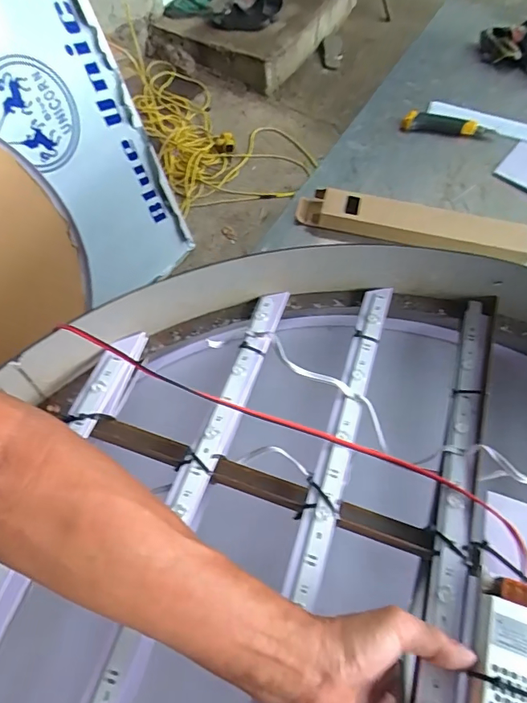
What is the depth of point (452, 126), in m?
0.83
